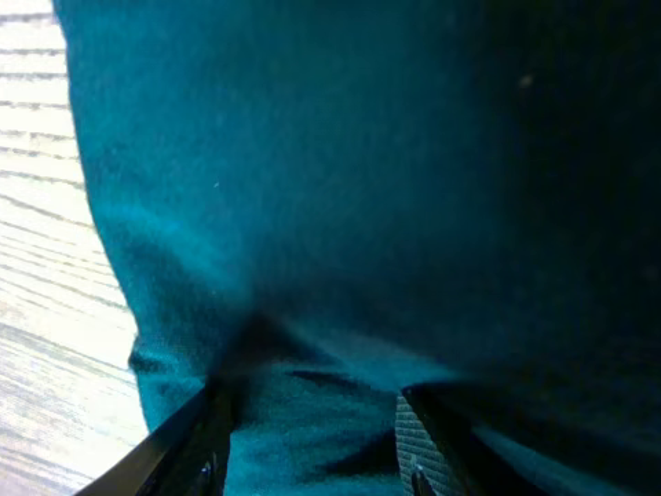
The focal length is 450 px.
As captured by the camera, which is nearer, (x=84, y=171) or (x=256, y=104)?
(x=256, y=104)

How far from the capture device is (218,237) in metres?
0.12

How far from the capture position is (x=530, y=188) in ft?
0.29

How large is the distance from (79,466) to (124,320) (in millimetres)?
135

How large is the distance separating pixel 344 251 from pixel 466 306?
0.03m

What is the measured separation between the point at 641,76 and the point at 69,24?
0.12 metres

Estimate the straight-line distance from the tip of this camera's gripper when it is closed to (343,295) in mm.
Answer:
29

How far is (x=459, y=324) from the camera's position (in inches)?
4.25

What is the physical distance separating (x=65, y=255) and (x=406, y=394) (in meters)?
0.12

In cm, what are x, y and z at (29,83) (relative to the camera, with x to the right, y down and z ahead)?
(-8.2, -4.5, 11.8)

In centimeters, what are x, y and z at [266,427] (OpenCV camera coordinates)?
(-1.9, 5.4, 13.3)

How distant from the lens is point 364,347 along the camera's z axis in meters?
0.12

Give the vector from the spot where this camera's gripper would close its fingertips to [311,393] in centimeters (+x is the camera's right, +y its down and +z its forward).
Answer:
(-0.1, 0.7, 3.2)

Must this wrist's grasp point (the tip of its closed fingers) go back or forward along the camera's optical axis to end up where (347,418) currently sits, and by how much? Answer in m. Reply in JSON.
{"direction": "forward", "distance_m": 0.033}

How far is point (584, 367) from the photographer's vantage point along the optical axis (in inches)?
4.11

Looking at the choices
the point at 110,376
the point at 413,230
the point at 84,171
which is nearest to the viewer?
the point at 413,230

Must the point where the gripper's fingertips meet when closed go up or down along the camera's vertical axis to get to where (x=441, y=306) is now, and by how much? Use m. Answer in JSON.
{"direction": "up", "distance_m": 0.021}

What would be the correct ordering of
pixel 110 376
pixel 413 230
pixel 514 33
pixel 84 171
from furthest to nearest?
pixel 110 376 → pixel 84 171 → pixel 413 230 → pixel 514 33

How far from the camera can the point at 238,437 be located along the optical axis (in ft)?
0.44

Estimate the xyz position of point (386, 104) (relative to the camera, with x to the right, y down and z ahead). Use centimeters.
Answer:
(1.1, -2.9, 8.9)

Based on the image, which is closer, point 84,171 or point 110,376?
point 84,171

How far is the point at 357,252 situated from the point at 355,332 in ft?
0.08

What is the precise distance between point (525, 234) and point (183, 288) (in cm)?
8.9

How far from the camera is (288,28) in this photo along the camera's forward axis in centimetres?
8.7

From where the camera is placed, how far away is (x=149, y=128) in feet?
0.36

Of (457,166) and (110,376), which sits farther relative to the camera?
(110,376)

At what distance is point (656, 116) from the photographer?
7.9 centimetres
